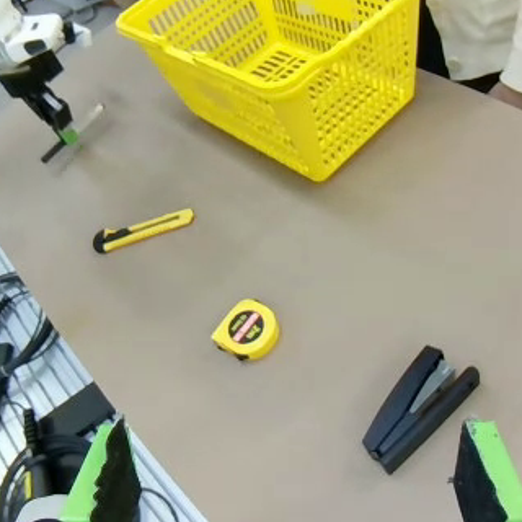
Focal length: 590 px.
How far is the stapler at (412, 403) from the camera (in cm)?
51.9
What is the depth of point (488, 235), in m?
0.611
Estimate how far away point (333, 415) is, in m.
0.547
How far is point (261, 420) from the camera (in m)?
0.565
